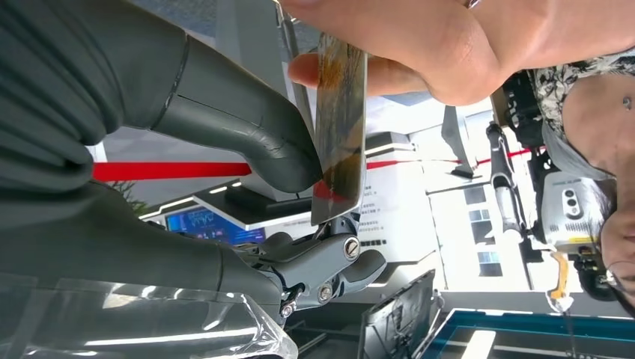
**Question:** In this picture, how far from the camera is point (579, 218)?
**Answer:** About 1499 millimetres.

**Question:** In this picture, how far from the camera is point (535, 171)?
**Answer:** About 1674 millimetres.

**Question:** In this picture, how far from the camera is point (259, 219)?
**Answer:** About 960 millimetres.

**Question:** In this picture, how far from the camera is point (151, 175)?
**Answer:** About 933 millimetres.

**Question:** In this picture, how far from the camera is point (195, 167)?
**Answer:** About 1037 millimetres.

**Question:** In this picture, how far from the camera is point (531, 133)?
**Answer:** About 1603 millimetres.

